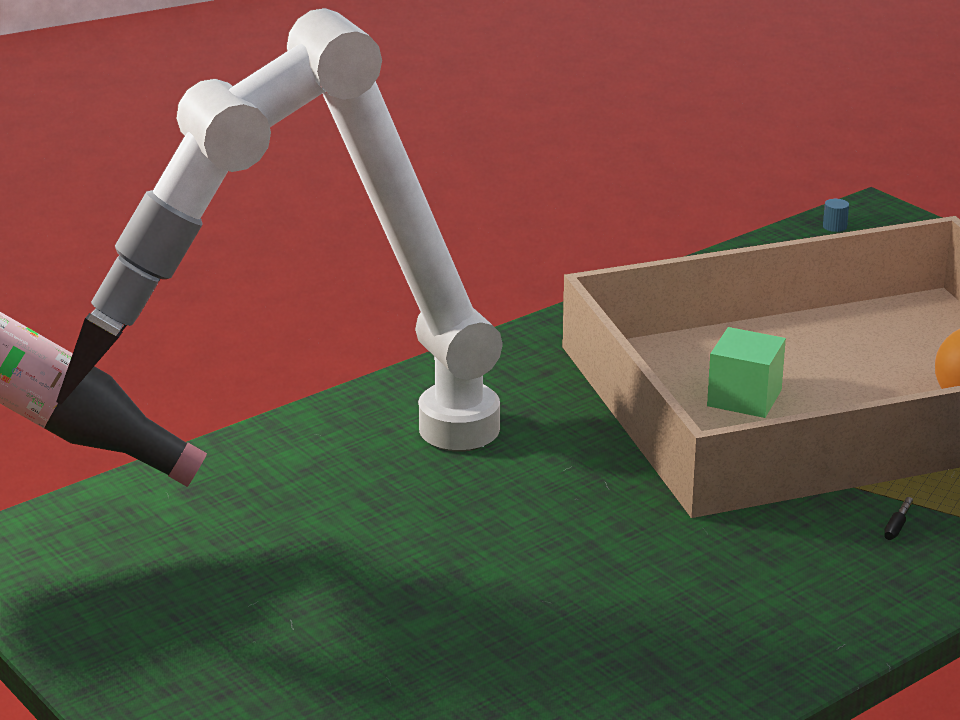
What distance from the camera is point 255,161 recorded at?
151.6cm

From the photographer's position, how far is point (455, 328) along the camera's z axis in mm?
1673

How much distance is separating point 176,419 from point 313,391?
8.36 inches

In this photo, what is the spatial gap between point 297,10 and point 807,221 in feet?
8.627

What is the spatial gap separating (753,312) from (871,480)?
0.293m

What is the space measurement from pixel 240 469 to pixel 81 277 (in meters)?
1.781

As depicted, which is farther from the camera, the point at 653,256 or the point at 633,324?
the point at 653,256

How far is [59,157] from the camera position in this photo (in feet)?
12.608

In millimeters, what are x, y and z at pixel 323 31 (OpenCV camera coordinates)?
(-116, -244, 1510)

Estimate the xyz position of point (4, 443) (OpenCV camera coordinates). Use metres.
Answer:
(-0.687, 0.121, 2.941)

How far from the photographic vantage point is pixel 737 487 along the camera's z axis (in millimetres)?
1635

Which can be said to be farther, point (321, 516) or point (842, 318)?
point (842, 318)

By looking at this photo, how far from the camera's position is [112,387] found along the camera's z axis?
5.062 feet

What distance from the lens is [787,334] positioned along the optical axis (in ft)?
6.227

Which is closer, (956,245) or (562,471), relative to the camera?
(562,471)

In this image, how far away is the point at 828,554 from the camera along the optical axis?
62.63 inches

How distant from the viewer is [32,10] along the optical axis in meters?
4.433
